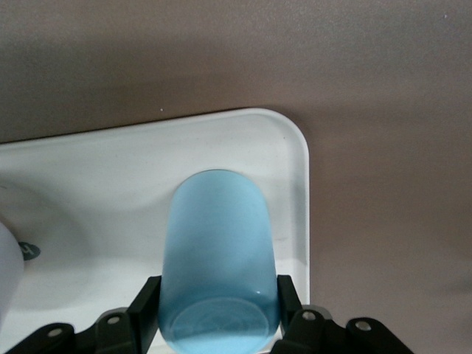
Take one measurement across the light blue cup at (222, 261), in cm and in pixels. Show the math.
True span ≈ 5.7 cm
Opposite edges: (164, 261), (274, 261)
Apparent span = 274 - 164 = 110 px
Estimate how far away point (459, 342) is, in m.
0.302
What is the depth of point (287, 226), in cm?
20.9
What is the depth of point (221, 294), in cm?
12.0
